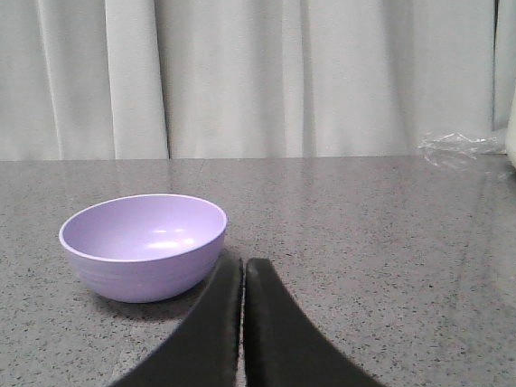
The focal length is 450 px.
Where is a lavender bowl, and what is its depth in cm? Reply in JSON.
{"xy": [138, 249], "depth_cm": 41.3}
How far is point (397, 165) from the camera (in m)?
0.722
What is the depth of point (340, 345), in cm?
30.9
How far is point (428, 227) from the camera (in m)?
0.489
